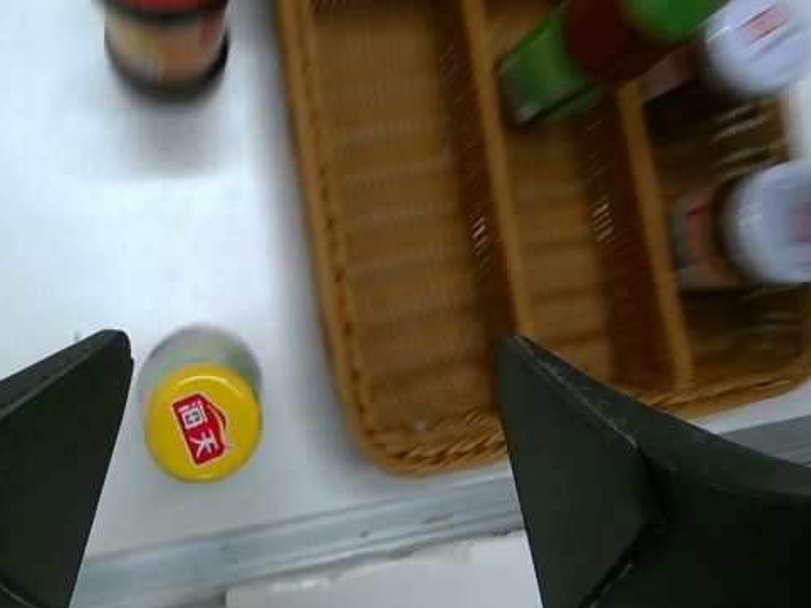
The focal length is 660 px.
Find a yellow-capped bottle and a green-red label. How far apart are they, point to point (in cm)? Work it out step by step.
Yellow-capped bottle: pixel (198, 382), depth: about 18.3 cm
Green-red label: pixel (669, 0), depth: about 26.7 cm
Gap in the image plane: about 22.5 cm
Depth gap = 26.7 - 18.3 = 8.4 cm
Straight-line distance = sqrt(gap in the image plane^2 + depth gap^2) = sqrt(22.5^2 + 8.4^2) = 24.0 cm
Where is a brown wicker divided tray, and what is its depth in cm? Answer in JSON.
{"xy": [464, 230], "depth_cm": 39.8}
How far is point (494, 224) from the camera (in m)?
0.356
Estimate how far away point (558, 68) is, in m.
0.335
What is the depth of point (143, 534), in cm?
35.3
